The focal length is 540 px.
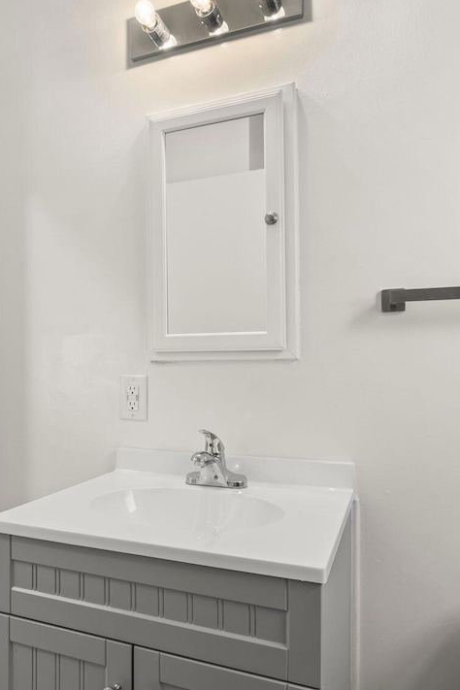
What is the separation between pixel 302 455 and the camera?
4.24 ft

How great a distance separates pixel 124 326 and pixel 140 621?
2.58ft

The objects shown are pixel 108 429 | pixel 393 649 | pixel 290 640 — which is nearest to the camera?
pixel 290 640

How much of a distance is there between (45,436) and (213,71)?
43.4 inches

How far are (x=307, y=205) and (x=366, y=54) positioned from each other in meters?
0.36

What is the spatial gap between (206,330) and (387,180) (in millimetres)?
550

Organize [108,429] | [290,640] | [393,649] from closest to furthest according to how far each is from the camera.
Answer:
[290,640]
[393,649]
[108,429]

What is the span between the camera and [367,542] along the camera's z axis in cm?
123

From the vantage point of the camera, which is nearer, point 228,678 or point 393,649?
point 228,678

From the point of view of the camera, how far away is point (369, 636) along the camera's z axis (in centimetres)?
121

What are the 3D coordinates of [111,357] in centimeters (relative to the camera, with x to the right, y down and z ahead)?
(-33, 4, 148)

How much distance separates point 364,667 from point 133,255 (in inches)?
45.8

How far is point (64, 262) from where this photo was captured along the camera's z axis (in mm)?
1541

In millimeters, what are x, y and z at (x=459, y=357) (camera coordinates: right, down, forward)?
(495, 29, 1184)

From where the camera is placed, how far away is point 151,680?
0.88 meters

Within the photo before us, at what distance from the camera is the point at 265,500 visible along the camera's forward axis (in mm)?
1175

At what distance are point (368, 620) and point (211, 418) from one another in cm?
60

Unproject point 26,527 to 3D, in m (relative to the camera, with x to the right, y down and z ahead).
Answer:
(-0.38, 0.34, 0.96)

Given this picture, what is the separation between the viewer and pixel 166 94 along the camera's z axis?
4.77ft

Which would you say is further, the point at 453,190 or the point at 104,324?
the point at 104,324

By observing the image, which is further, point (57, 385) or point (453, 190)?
point (57, 385)

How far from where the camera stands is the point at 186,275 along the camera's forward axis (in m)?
1.41

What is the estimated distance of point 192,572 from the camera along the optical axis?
2.84ft
